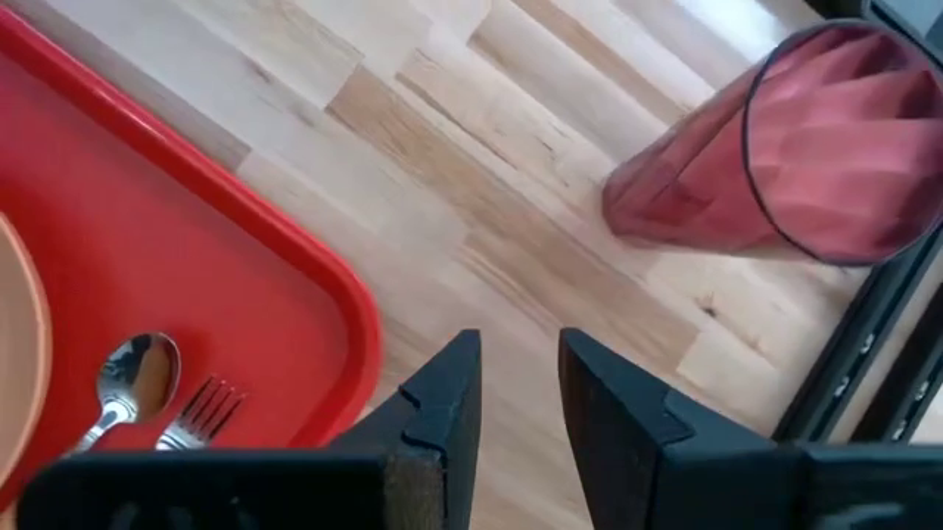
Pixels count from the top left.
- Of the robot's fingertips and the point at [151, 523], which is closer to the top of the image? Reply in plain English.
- The robot's fingertips are closer to the top edge than the point at [151, 523].
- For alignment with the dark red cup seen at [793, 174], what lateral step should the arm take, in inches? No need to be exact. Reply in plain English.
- The lateral shift required before the jaws line up with the dark red cup seen at [793, 174] is 6 inches to the right.
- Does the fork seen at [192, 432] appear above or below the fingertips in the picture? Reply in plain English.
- The fork seen at [192, 432] appears below the fingertips in the picture.
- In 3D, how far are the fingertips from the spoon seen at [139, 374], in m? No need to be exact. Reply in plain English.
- The distance from the fingertips to the spoon seen at [139, 374] is 0.27 meters.
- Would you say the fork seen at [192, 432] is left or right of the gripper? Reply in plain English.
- Aligning the TCP with the fork seen at [192, 432] requires a shift to the left.
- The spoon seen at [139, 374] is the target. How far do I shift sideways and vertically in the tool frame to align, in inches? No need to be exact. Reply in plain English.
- Aligning the claw with the spoon seen at [139, 374] in the gripper frame takes 8 inches to the left and 4 inches down.
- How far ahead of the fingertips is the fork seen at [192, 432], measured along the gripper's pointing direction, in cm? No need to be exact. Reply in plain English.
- Projected onto the approach axis, the distance from the fingertips to the fork seen at [192, 432] comes to 13 centimeters.
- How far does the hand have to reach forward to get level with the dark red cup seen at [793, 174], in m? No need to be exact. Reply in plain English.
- The axial distance from the jaws to the dark red cup seen at [793, 174] is 0.14 meters.
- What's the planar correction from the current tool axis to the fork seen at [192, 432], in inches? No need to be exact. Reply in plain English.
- Aligning the claw with the fork seen at [192, 432] in the gripper frame takes 7 inches to the left and 5 inches down.
